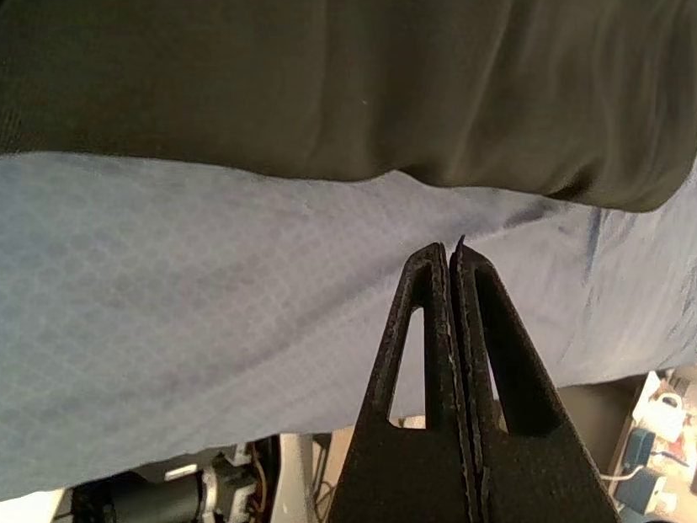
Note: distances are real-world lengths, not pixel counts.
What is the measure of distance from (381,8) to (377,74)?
22mm

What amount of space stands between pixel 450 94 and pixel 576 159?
0.13 metres

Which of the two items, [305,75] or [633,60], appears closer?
[305,75]

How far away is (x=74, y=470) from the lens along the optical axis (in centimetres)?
23.4

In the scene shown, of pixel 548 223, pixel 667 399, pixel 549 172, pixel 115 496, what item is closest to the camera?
pixel 549 172

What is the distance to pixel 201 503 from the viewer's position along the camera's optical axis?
752mm

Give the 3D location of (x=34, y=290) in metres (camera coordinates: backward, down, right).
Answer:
(-0.184, 0.010, -0.101)

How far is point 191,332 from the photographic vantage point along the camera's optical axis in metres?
0.23

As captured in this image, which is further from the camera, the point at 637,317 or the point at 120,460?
the point at 637,317

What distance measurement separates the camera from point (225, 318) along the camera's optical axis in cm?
23.8

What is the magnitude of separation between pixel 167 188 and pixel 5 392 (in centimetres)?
8.8

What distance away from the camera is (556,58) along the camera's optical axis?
0.26 meters

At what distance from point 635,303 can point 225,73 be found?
714mm

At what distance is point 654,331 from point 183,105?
910 millimetres

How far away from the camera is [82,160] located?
0.18 m

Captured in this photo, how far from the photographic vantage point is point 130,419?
23.0 cm

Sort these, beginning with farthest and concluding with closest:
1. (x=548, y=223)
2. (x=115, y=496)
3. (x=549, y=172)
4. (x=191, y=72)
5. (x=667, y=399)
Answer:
(x=667, y=399) → (x=115, y=496) → (x=548, y=223) → (x=549, y=172) → (x=191, y=72)

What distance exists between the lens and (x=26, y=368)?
0.19 m

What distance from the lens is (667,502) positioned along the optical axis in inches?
53.30

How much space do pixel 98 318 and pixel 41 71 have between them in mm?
100

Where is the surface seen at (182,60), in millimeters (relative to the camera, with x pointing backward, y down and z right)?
(-143, -51, -42)

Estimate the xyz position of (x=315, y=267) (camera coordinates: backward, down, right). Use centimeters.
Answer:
(-26.2, 0.3, -1.5)
